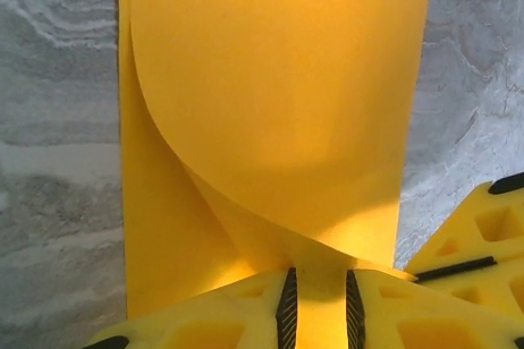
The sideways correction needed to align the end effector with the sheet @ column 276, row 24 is 0.4 inches left.
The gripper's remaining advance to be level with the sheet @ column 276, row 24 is 1.0 inches.
